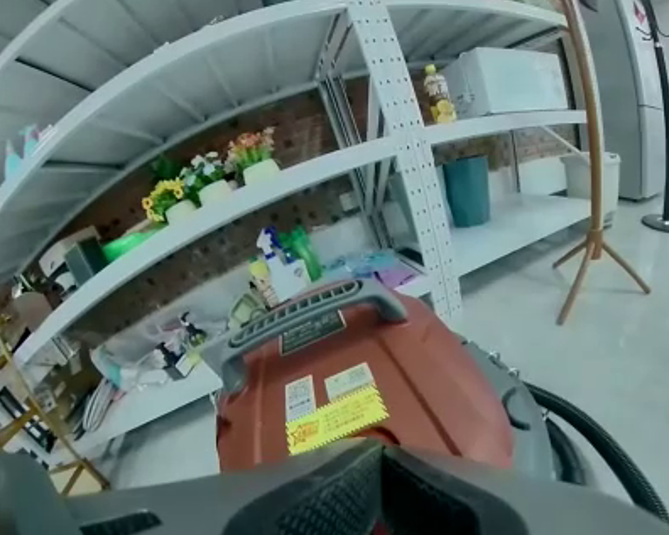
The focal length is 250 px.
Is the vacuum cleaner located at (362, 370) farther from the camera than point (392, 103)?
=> no
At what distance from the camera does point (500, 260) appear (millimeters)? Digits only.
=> 1037
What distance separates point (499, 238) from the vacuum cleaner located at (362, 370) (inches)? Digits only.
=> 36.1
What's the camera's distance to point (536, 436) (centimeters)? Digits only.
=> 12.5
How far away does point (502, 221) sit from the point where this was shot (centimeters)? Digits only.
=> 98.5
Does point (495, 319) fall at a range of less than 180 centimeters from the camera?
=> yes
